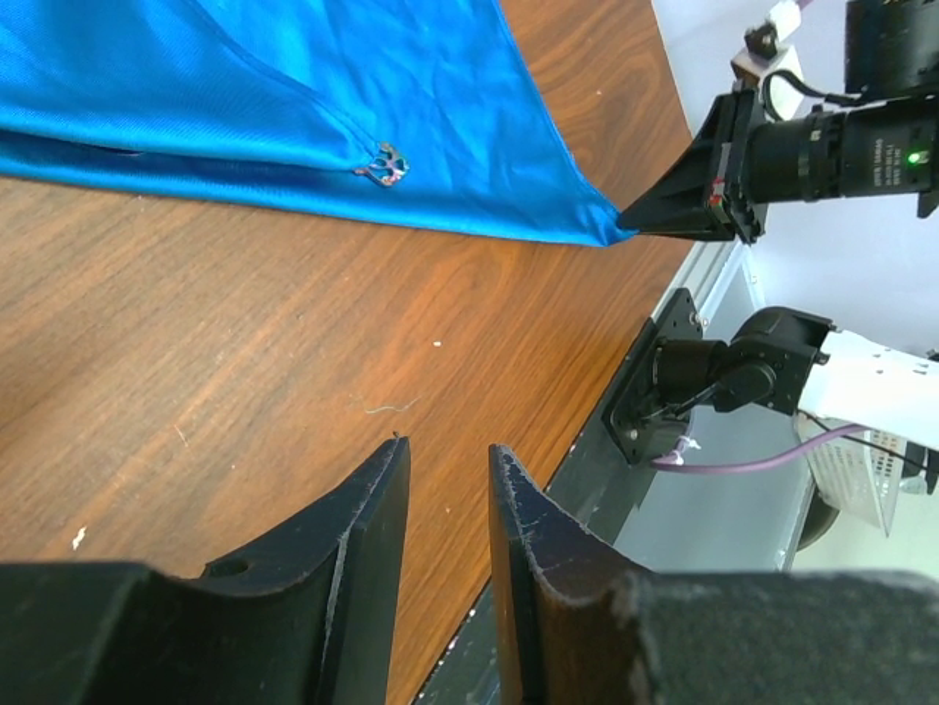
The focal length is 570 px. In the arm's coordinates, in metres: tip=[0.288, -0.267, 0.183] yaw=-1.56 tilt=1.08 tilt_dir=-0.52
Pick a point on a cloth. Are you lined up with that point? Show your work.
Cloth: pixel (269, 103)
Spot straight below the gripper: (211, 412)
Error right in the image ≈ 0.017 m
Error up in the image ≈ 0.148 m
Image right, in the arm's axes = (cos(yaw), sin(yaw)) = (cos(-1.56), sin(-1.56)) = (0.011, -1.000)
Image up, in the arm's axes = (-sin(yaw), cos(yaw)) = (1.000, 0.011)
Move = error right × image right + error up × image up = 0.017 × (0.011, -1.000) + 0.148 × (1.000, 0.011) = (0.148, -0.015) m
Target = tip + move = (0.288, -0.267) + (0.148, -0.015) = (0.436, -0.282) m
Distance to move = √(0.148² + (-0.015)²) = 0.149 m
Lined up (within 0.02 m)? 0.149 ≥ 0.02, so no
